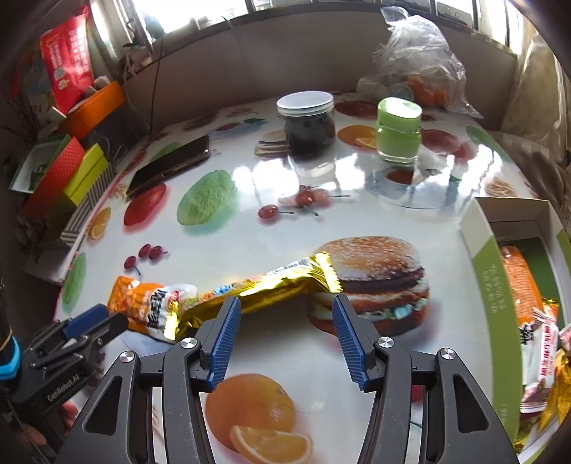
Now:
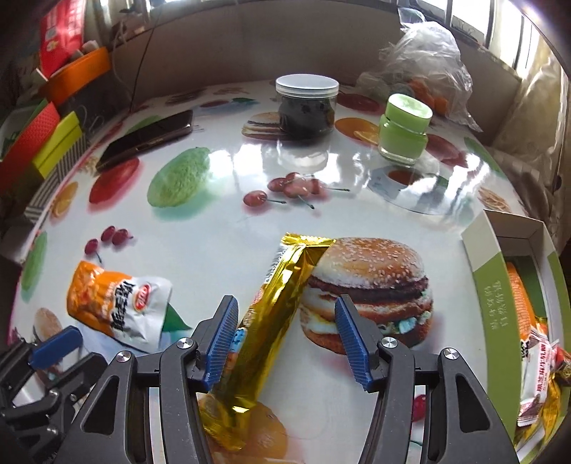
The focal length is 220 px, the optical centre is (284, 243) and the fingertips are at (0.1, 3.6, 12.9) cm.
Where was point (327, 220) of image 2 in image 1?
[330, 224]
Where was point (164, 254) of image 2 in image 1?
[193, 264]
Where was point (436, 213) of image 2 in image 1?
[434, 207]
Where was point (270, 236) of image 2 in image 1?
[281, 243]
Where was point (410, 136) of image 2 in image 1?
[404, 137]
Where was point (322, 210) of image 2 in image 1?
[325, 216]
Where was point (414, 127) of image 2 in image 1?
[406, 128]
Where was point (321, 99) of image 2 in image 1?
[318, 115]
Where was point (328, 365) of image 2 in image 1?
[331, 347]
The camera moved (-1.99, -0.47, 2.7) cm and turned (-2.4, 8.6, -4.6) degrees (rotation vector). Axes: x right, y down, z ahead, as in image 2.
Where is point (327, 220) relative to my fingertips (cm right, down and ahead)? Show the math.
Match in image 1: (330, 224)
Lens distortion: small
Without the rotation = (330, 224) rotated by (2.4, -8.6, 4.6) degrees = (298, 218)
Disparity in x = 298 - 327 = -29 px
Pixels from centre = 298 - 284 = 14 px
Depth = (focal length * move right - pixels from centre * move ahead) / disparity = (220 * (-1.99) - 14 * 2.7) / (-29) = (-437.8 - 37.8) / (-29) = -475.6 / (-29) = 16.4 cm
Right of the camera = (x - centre x) * depth / focal length = (327 - 284) * 16.4 / 220 = 3.2 cm
Down from the camera = (y - centre y) * depth / focal length = (220 - 243) * 16.4 / 220 = -1.7 cm
Offset = (right, down, depth) - fingertips = (3.2, -1.7, 16.4) - (0.1, 3.6, 12.9) = (3.1, -5.3, 3.5) cm
Would the fingertips close on that exact spot? no
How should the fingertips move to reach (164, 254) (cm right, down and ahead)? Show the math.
Match in image 1: (193, 264)
Lens distortion: too large to triangulate
Depth by eye: about 15.0 cm
Right of the camera: about -9.2 cm
Down from the camera: about 0.9 cm
Offset = (right, down, depth) - fingertips = (-9.2, 0.9, 15.0) - (0.1, 3.6, 12.9) = (-9.3, -2.7, 2.1) cm
Would the fingertips close on that exact spot? no
